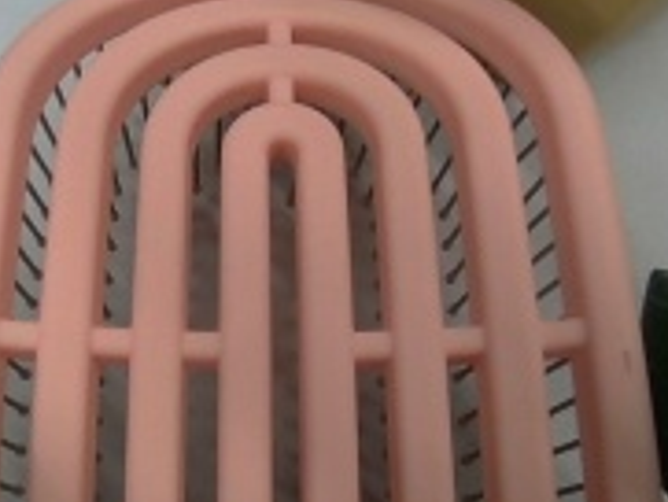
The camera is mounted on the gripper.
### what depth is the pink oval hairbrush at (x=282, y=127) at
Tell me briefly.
8.7 centimeters, roughly.

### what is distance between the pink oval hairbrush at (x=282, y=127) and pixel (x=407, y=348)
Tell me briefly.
The distance is about 2.7 centimeters.

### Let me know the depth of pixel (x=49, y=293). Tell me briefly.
The camera is 7.6 centimeters from pixel (x=49, y=293).

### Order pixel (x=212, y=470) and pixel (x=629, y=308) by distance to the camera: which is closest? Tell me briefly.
Pixel (x=629, y=308) is closer.

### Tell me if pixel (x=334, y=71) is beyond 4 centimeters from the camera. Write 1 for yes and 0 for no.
1

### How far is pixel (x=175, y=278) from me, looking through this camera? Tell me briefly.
About 7.9 centimeters.

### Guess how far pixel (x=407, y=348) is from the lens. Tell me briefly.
Maybe 8.3 centimeters.

